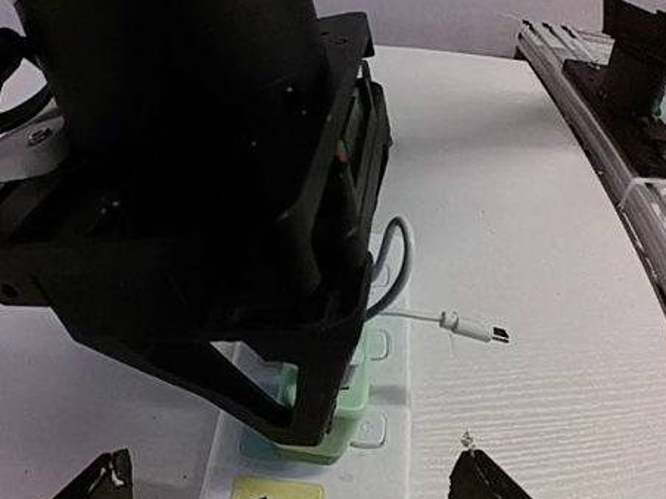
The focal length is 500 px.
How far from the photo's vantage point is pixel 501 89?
466 millimetres

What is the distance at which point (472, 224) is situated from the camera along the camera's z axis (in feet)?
1.063

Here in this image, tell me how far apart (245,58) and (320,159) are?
0.072 feet

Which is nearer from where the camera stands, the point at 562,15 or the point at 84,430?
the point at 84,430

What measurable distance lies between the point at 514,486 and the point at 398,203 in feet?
0.871

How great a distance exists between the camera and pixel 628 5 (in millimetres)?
332

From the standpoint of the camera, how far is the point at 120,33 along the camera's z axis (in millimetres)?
68

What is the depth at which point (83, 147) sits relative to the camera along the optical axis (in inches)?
3.35

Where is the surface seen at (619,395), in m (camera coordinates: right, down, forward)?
(0.156, 0.079, 0.235)

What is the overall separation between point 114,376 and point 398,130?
28.4 centimetres

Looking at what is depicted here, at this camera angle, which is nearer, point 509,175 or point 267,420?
point 267,420

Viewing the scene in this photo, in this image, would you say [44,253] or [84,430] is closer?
[44,253]

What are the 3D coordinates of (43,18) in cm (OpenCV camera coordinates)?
(-4.8, -3.8, 6.7)

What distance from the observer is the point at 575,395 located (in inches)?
9.31

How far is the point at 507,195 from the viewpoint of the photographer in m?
0.348

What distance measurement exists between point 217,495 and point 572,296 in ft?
0.750

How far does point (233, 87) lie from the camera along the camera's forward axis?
0.253 feet

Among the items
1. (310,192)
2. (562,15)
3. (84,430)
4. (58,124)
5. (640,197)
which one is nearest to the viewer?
(310,192)

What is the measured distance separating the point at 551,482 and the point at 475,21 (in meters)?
0.515

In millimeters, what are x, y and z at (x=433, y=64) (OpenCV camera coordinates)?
(109, -194, 498)

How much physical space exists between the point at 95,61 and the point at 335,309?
0.058m

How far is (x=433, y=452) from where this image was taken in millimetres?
215

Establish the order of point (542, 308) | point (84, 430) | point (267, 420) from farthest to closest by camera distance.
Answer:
point (542, 308) > point (84, 430) > point (267, 420)
